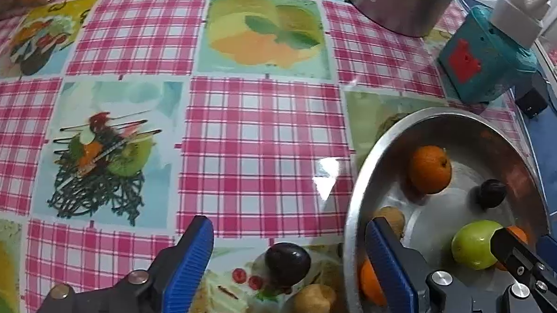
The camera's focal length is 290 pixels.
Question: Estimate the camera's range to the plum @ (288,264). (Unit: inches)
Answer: Approximately 6.2 inches.

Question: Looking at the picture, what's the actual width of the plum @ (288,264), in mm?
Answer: Approximately 27 millimetres.

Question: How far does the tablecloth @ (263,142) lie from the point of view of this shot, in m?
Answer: Approximately 0.208 metres.

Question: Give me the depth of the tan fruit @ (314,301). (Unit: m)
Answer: Approximately 0.149 metres.

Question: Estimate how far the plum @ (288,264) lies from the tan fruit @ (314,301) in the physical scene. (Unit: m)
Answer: Approximately 0.028 metres.

